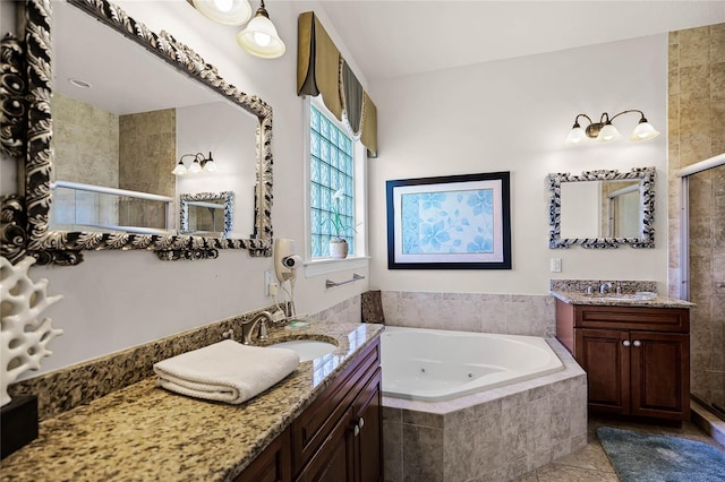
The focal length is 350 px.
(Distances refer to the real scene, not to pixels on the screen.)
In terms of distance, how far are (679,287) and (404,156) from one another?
2.49 m

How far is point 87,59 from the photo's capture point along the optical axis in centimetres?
95

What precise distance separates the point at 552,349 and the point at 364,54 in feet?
9.40

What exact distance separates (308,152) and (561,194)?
2.18m

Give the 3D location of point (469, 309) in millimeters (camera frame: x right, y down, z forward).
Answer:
(981, 628, 3162)

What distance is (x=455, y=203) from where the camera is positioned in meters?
3.21

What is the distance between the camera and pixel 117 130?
3.32ft

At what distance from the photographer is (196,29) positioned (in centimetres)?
133

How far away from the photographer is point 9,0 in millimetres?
780

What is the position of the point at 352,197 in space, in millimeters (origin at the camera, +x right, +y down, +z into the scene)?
(-94, -424, 3359)

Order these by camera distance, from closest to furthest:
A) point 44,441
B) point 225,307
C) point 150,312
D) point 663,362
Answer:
point 44,441 → point 150,312 → point 225,307 → point 663,362

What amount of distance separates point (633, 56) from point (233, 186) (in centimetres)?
334

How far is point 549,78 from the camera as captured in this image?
119 inches

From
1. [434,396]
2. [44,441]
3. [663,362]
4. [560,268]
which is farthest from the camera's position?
[560,268]

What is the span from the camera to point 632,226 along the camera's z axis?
2.85 meters

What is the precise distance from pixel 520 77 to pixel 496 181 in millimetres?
950

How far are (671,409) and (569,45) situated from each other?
2871 mm

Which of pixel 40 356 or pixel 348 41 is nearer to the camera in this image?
pixel 40 356

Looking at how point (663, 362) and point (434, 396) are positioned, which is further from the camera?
point (663, 362)

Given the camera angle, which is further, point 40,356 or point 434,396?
point 434,396

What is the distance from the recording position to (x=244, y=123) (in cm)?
159

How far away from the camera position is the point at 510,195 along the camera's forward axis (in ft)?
10.1

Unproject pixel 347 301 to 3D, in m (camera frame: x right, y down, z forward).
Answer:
(-0.13, 0.50, 2.84)
